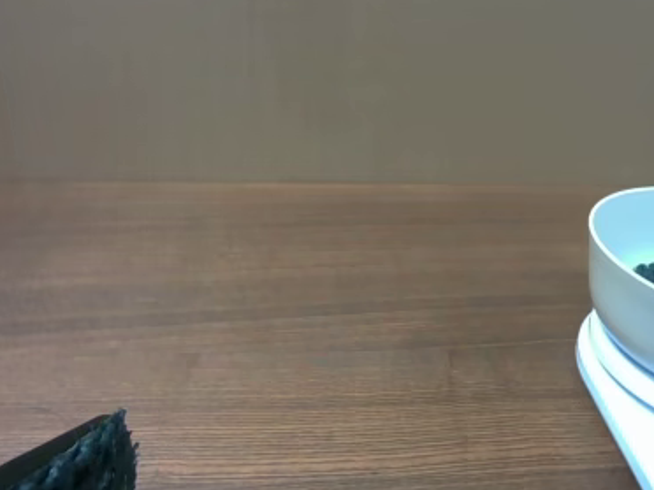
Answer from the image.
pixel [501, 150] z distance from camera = 0.606 m
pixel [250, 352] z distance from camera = 0.387 m
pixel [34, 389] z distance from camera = 0.365 m
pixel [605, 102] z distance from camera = 0.575 m
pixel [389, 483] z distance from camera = 0.291 m
